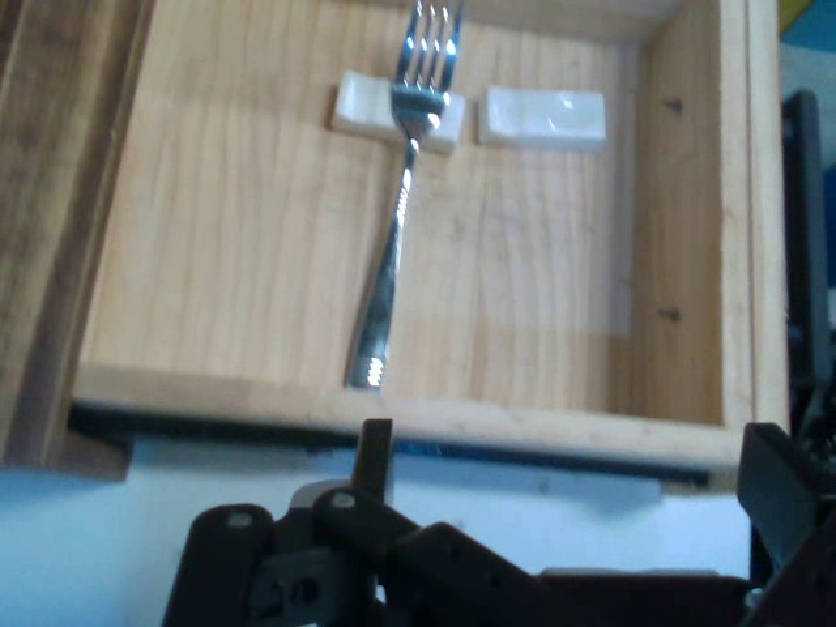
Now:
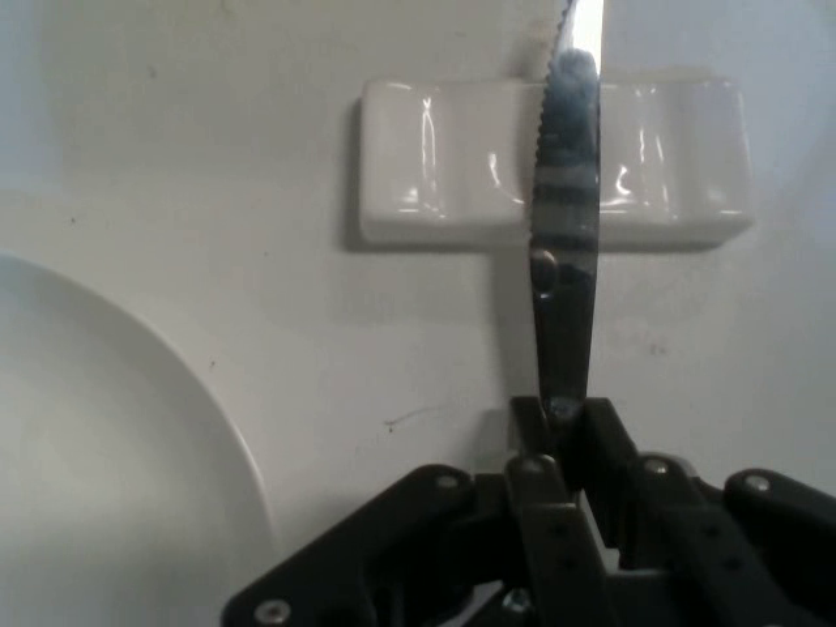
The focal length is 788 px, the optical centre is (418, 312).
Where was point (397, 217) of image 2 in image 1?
out of view
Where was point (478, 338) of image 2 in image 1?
out of view
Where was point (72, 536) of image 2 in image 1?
out of view
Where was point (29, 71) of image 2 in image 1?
out of view
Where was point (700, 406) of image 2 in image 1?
out of view
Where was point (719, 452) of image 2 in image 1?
out of view
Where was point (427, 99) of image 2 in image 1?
out of view
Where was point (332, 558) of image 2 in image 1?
on the gripper
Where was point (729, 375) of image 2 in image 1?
out of view
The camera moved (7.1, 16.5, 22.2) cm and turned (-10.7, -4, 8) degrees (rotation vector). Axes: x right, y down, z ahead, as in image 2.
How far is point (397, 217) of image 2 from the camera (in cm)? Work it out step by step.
In image 1: out of view, so can't triangulate
Depth ≈ 20.7 cm
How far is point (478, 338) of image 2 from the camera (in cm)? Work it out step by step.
In image 1: out of view, so can't triangulate
Depth ≈ 22.3 cm
